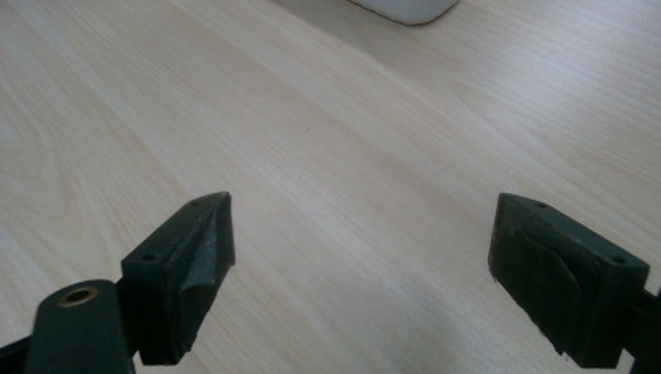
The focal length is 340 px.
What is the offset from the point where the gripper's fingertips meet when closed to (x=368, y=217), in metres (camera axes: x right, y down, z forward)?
(0.009, 0.007, 0.043)

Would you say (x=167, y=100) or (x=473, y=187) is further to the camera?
(x=167, y=100)

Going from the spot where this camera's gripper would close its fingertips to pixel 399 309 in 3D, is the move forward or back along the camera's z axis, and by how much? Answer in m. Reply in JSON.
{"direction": "forward", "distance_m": 0.023}

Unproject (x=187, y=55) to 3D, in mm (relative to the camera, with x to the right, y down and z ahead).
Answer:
(-89, -82, 211)

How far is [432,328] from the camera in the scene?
5.18 inches

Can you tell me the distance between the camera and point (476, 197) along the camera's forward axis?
160 mm

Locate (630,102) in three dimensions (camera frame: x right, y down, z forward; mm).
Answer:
(168, -47, 188)

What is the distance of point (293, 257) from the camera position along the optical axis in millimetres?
147

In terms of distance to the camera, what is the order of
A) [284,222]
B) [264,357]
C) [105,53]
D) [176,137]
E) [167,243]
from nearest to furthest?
1. [167,243]
2. [264,357]
3. [284,222]
4. [176,137]
5. [105,53]

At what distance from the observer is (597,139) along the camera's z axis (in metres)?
0.175

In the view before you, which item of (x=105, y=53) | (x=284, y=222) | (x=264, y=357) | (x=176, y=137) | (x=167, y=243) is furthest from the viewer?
(x=105, y=53)

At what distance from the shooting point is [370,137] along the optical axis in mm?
178

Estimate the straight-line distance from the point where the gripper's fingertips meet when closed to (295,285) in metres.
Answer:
0.050

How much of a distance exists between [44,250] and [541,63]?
0.923 feet

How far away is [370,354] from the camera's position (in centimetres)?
12.7

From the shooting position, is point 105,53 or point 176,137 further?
point 105,53

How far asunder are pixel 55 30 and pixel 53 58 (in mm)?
29

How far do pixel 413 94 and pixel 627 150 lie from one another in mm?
111

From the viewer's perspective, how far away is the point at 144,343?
6.7cm

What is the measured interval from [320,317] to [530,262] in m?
0.082

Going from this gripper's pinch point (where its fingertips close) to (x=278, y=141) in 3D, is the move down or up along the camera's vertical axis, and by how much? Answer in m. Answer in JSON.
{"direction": "up", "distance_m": 0.030}

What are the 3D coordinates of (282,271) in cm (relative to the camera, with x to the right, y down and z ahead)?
(-2.0, 3.6, 14.4)

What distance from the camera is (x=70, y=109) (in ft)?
0.625

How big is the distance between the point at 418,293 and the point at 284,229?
63 millimetres

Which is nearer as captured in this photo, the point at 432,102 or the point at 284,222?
the point at 284,222

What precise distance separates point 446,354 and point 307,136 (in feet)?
0.385

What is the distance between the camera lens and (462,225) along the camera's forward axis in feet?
0.501
